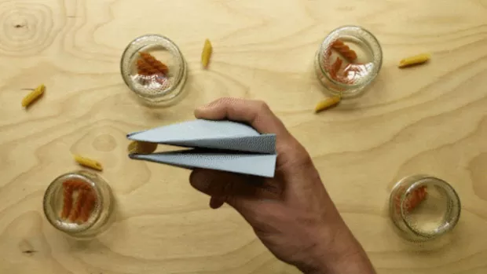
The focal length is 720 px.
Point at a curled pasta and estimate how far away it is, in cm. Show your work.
Pixel: (67, 199)
Edges: (65, 218), (68, 180)
Size in pixels = √((68 − 65)² + (218 − 180)²) = 38 px
Physical size ≈ 3.9 cm
Depth = focal length × physical size / size in pixels = 720 × 3.9 / 38 = 73.9 cm
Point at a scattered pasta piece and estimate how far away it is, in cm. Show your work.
Pixel: (415, 60)
Edges: (399, 64), (430, 56)
Size in pixels = √((430 − 399)² + (64 − 56)²) = 32 px
Physical size ≈ 3.4 cm
Depth = focal length × physical size / size in pixels = 720 × 3.4 / 32 = 76.5 cm
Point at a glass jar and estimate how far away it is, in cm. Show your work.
Pixel: (78, 204)
Edges: (44, 194), (111, 214)
Size in pixels = √((111 − 44)² + (214 − 194)²) = 70 px
Physical size ≈ 7.2 cm
Depth = focal length × physical size / size in pixels = 720 × 7.2 / 70 = 74.1 cm
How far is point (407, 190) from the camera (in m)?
0.727
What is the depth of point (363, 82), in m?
0.736
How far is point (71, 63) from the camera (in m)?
0.751
